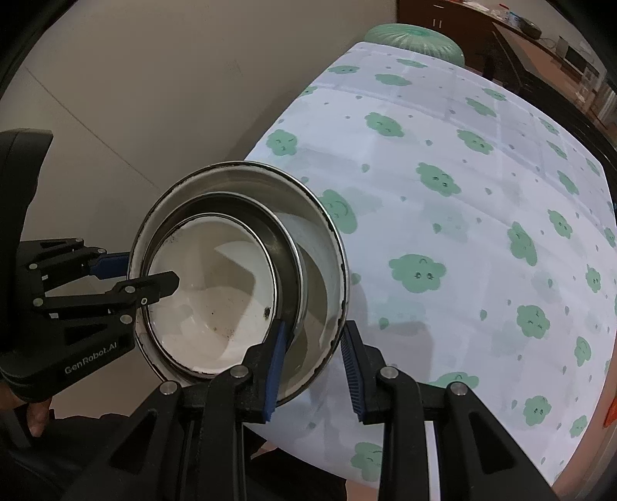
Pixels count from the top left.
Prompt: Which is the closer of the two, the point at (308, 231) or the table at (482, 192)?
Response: It's the point at (308, 231).

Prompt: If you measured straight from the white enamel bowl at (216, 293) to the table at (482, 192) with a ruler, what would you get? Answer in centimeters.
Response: Approximately 34.6 cm.

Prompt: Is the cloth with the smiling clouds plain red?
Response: No, it's white and green.

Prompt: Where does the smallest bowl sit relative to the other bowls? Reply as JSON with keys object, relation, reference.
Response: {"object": "smallest bowl", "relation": "in", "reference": "larger bowls"}

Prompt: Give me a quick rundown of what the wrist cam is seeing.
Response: Black grippers are around a nested stack of round bowls with pale insides and dark rims. Next to them is a surface with a white cover printed with green smiling clouds. A green ribbed object sits at the far end, with dark brown furniture holding assorted items behind it.

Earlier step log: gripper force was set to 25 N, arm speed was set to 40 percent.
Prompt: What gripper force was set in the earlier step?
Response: The gripper force was set to 25 N.

